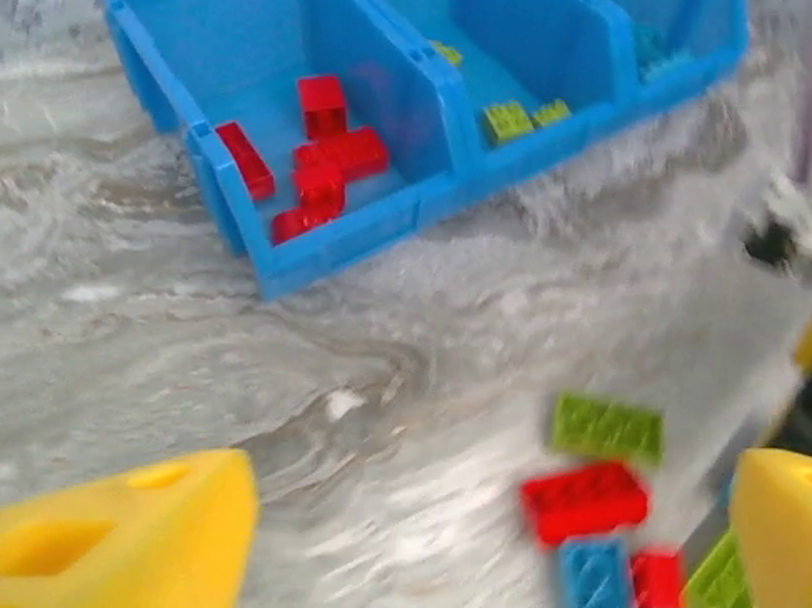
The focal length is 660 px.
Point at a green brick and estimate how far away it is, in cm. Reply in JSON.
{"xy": [592, 427], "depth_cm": 38.0}
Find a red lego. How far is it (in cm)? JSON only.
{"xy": [596, 498], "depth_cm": 34.5}
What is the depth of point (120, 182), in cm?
47.2
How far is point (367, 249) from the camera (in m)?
0.43
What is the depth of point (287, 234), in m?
0.44
